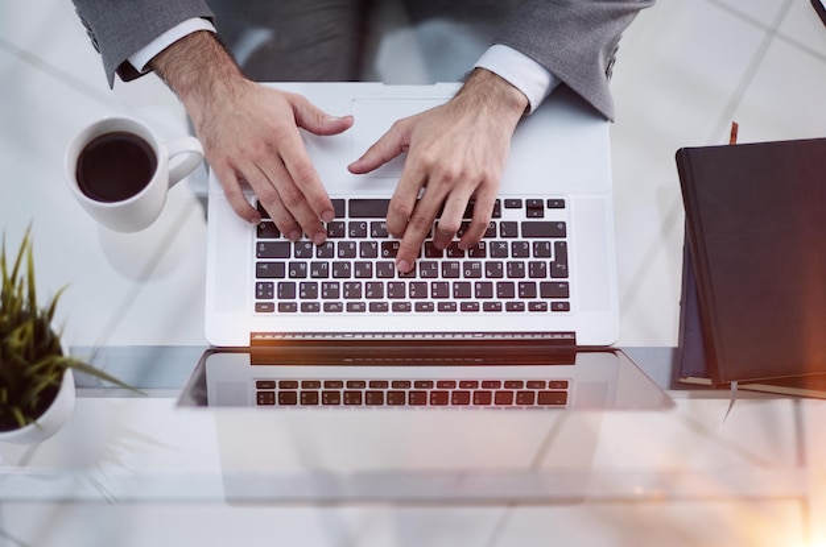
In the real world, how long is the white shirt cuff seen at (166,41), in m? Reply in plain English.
I'd put the white shirt cuff seen at (166,41) at 0.078 m.
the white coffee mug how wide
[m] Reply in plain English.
I'd estimate 0.095 m.
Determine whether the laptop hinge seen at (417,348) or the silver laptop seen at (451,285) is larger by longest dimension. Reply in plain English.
The silver laptop is the larger one.
